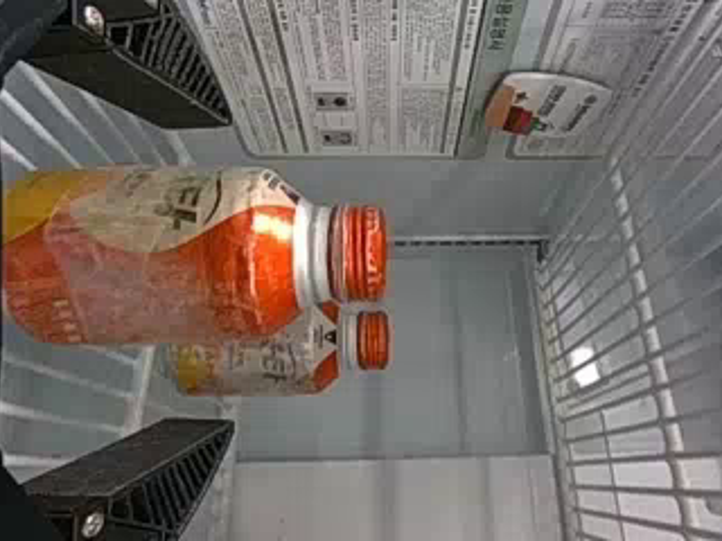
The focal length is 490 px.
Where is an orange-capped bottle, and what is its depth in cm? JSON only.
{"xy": [177, 253], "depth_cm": 15.4}
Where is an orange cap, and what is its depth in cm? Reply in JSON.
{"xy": [373, 321], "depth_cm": 30.0}
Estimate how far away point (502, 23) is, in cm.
24.3
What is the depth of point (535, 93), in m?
0.280
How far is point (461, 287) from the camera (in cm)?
47.8
